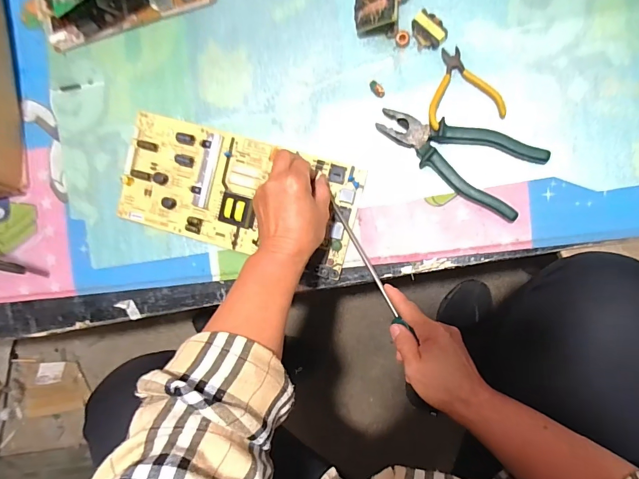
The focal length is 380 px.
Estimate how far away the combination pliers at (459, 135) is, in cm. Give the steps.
Edges: (375, 126), (549, 158)
Actual size across the line of sight: about 20.7 cm
Size in the image = sqrt((549 - 375)^2 + (158 - 126)^2) = 177 px
Depth = focal length * actual size / size in the image = 380 * 20.7 / 177 = 44.4 cm
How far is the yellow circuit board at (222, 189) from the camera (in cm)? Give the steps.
Edges: (126, 162), (354, 223)
Actual size across the line of sight: about 30.6 cm
Size in the image = sqrt((354 - 126)^2 + (223 - 162)^2) = 236 px
Depth = focal length * actual size / size in the image = 380 * 30.6 / 236 = 49.3 cm
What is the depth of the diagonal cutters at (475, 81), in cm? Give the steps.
Edges: (443, 48), (503, 118)
Actual size across the line of sight: about 10.6 cm
Size in the image = sqrt((503 - 443)^2 + (118 - 48)^2) = 92 px
Depth = focal length * actual size / size in the image = 380 * 10.6 / 92 = 43.8 cm
